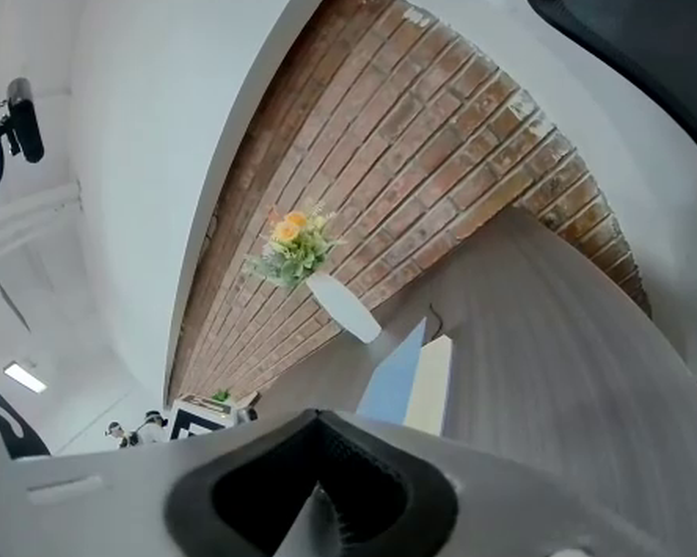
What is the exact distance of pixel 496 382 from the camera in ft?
0.643

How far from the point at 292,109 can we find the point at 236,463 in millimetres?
759

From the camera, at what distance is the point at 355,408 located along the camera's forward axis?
350 mm

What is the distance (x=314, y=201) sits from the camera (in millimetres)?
685

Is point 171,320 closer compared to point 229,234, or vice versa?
point 229,234

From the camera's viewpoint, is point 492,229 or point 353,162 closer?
point 492,229

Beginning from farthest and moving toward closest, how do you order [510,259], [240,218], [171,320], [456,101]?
[171,320]
[240,218]
[456,101]
[510,259]

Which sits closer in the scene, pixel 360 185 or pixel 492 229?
pixel 492 229

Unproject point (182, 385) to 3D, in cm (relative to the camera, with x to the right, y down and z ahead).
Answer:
(-188.3, 121.1, 215.9)

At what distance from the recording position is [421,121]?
50.1 cm

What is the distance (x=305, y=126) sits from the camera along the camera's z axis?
59.6cm

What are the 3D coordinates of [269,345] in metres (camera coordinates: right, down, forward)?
(-0.384, 0.329, 1.082)

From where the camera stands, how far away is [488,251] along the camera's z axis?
421mm

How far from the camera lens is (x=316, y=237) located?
1.645 feet

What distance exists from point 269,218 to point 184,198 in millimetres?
311

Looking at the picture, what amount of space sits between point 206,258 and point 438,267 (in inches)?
38.18

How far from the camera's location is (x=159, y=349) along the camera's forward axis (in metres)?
1.473

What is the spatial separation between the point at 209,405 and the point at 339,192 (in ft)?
1.952

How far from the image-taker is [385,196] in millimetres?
609

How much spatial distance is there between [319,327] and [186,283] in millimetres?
703

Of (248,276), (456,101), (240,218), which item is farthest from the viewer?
(248,276)

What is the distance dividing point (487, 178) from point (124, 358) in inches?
175.02

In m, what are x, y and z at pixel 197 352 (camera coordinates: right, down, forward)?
(-1.131, 0.545, 1.508)
